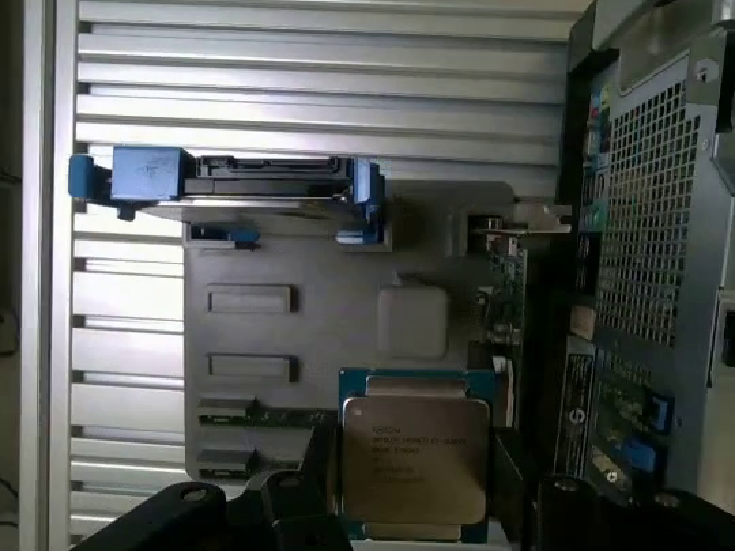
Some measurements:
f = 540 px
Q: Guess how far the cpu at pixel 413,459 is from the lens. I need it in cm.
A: 13.5cm
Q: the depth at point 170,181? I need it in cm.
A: 20.1cm
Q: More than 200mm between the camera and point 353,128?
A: yes
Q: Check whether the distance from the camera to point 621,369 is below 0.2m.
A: no
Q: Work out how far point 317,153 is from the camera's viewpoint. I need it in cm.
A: 35.7cm
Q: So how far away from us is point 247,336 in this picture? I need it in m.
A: 0.355m
